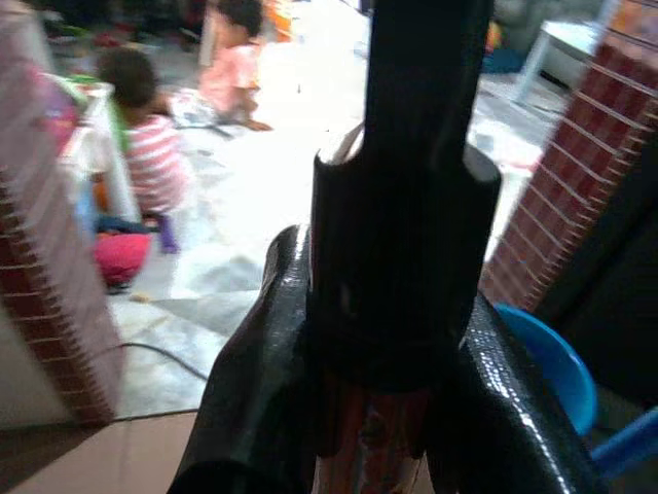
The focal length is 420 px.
Q: Checking: how far is the spot at pixel (136, 184) from the spot at pixel (49, 239)?
(A) 0.333m
(B) 0.652m
(C) 1.277m
A: B
Q: Distance from camera to the spot at pixel (137, 161): does it exceed 2.3m?
(A) Yes
(B) No
A: B
Q: Compute the depth of the spot at pixel (136, 184) in camera coordinates.
(A) 0.549m
(B) 2.406m
(C) 1.149m
A: C
Q: Check which of the spot at pixel (358, 380) and the spot at pixel (10, 214) is farther from the camera.
(A) the spot at pixel (358, 380)
(B) the spot at pixel (10, 214)
A: B
Q: How far is the spot at pixel (572, 373) located from the spot at pixel (233, 259)?
(A) 0.826m
(B) 1.412m
A: A
Q: Quick sanity check: the spot at pixel (233, 259) more than 2m out from the camera?
(A) No
(B) Yes
A: A
Q: What's the spatial distance between the spot at pixel (358, 380) and the spot at pixel (10, 214)?
(A) 0.863m
(B) 1.382m
(C) 0.539m
(D) 2.213m
A: C
